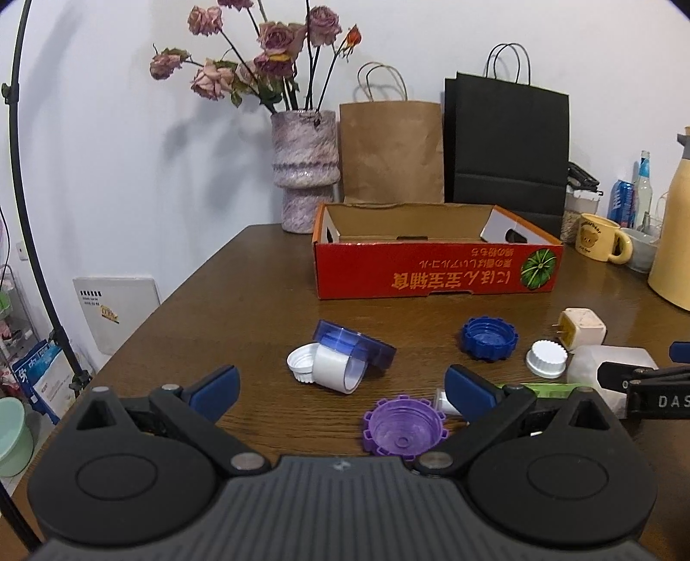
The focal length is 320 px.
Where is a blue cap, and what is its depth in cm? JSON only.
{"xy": [348, 341], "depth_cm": 22.6}
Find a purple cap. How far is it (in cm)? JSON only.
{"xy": [406, 427], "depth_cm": 18.8}
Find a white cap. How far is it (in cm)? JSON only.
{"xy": [547, 359], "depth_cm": 23.8}
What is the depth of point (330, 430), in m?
0.21
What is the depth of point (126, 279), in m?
0.83
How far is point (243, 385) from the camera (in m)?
0.25
